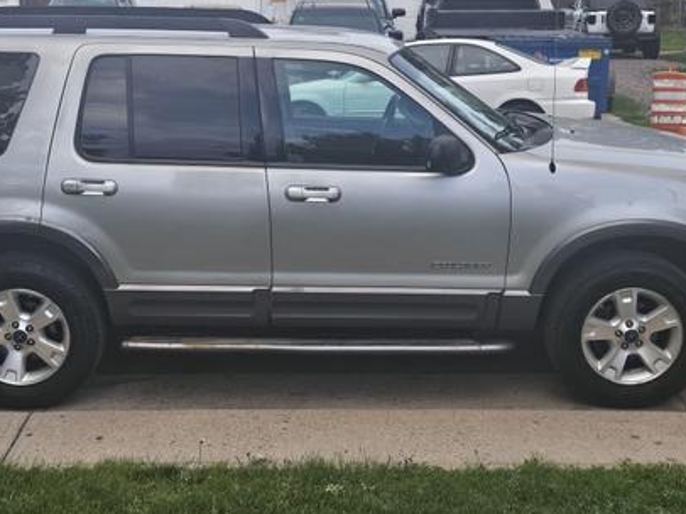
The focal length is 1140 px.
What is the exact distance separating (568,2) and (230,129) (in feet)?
135

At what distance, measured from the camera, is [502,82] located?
13556mm

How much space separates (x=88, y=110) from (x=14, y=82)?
38cm

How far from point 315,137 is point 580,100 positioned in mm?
9037

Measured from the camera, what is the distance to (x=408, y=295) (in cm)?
522

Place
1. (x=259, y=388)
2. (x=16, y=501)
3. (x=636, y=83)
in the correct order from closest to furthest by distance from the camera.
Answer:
(x=16, y=501)
(x=259, y=388)
(x=636, y=83)

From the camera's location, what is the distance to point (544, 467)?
173 inches

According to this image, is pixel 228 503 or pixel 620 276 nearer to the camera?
pixel 228 503

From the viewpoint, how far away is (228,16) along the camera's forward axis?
6262 millimetres

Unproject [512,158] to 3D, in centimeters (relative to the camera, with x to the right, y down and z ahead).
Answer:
(77, -45, 523)

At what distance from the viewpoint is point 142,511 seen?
386 cm

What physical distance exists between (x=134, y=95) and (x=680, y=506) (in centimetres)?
290

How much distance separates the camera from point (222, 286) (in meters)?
5.21

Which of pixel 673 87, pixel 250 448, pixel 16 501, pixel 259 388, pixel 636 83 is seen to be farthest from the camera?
pixel 636 83

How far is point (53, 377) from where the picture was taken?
5188 millimetres

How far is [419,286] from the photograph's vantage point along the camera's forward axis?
17.2ft

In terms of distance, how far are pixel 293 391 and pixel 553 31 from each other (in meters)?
12.6

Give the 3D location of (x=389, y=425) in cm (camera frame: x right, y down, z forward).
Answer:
(20, 73, 504)

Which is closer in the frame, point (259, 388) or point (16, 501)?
point (16, 501)

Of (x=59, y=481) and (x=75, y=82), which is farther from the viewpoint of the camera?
(x=75, y=82)

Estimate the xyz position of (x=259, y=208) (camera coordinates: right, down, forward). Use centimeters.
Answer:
(-38, -22, 512)

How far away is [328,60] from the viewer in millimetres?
5257

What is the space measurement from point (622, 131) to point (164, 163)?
2501 millimetres
